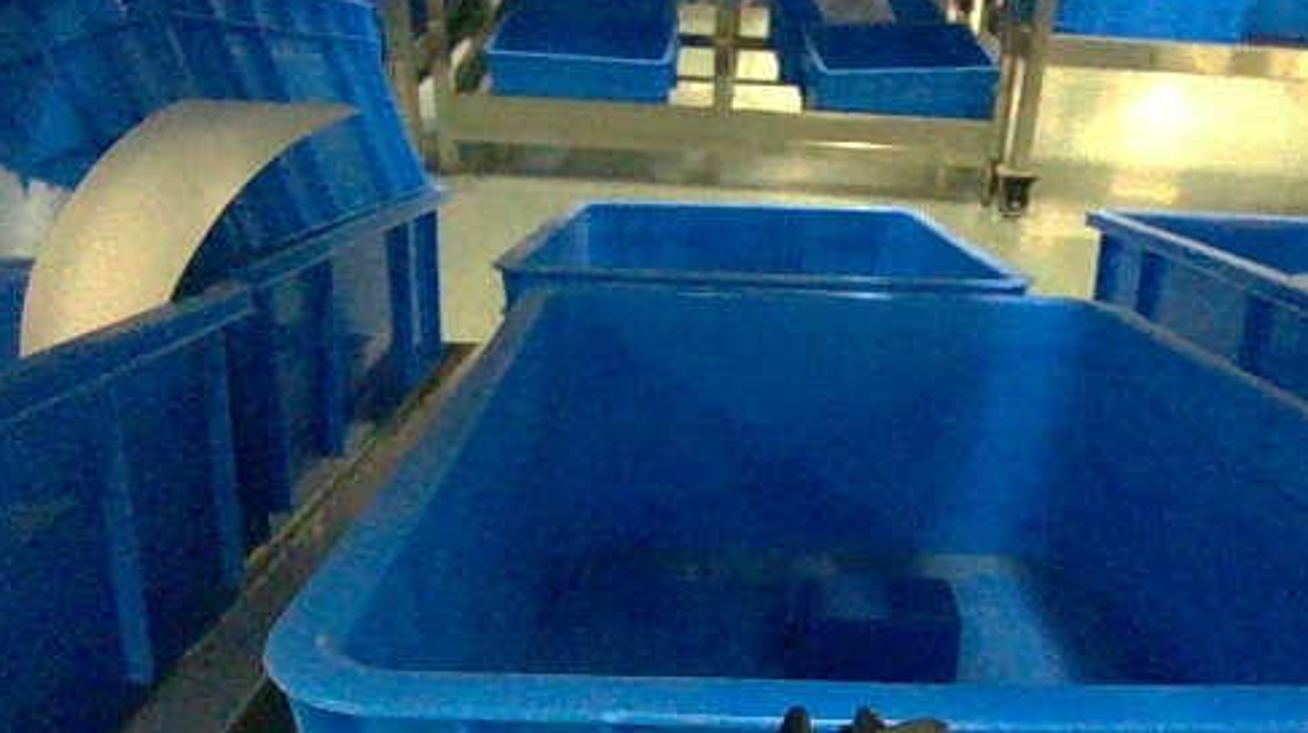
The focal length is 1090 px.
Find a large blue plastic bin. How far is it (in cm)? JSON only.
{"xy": [807, 248], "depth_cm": 102.4}
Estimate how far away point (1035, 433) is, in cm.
61.9
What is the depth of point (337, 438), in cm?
75.1
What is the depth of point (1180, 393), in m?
0.49
